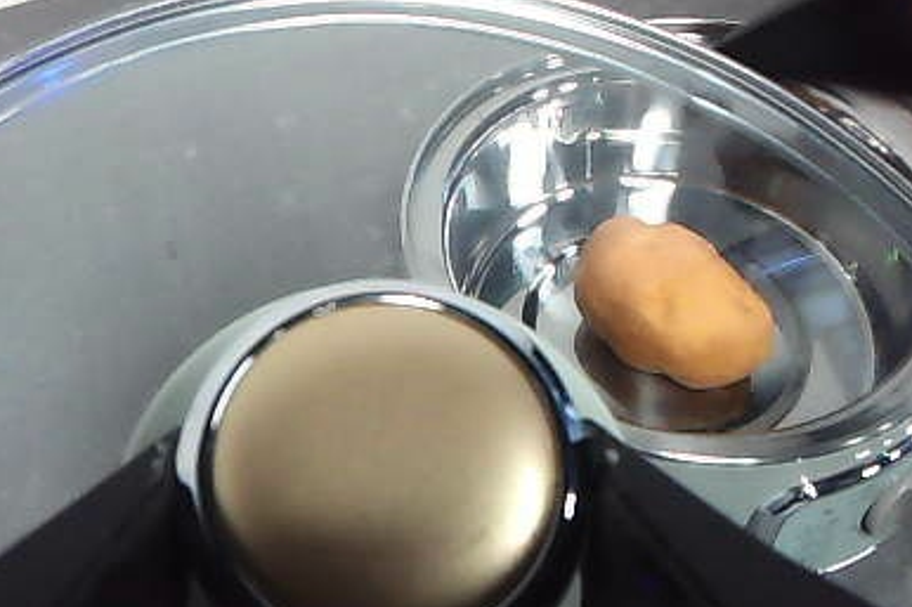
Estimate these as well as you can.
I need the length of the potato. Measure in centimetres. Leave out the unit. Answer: 9.2
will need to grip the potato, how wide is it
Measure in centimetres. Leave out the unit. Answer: 6.2
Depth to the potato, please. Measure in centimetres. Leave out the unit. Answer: 46.1
